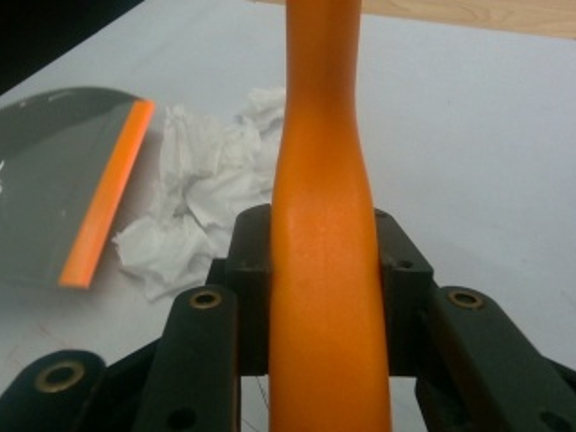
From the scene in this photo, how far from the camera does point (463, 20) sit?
0.394 m

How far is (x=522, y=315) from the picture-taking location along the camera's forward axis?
19.0 centimetres

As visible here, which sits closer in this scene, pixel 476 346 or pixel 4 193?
pixel 476 346

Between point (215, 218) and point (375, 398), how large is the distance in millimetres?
202

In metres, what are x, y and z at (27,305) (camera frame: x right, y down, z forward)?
(-0.176, 0.060, 0.258)

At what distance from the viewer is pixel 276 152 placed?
0.279 metres

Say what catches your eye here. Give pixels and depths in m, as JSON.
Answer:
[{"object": "paper", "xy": [206, 193], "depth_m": 0.260}, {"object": "dustpan", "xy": [20, 220], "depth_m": 0.311}]

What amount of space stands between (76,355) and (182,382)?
21 mm

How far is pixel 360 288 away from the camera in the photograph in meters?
0.077

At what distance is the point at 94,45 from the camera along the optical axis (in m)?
0.500

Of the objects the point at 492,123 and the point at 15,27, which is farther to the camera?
the point at 15,27

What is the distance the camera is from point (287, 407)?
6.8cm

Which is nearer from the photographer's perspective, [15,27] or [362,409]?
[362,409]

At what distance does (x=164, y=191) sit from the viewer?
251 millimetres

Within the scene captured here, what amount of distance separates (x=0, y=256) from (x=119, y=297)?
0.121 m

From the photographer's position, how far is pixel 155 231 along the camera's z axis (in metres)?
0.241

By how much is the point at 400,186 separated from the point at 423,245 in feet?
0.155

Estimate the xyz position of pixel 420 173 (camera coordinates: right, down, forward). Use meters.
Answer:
(0.086, -0.028, 0.257)
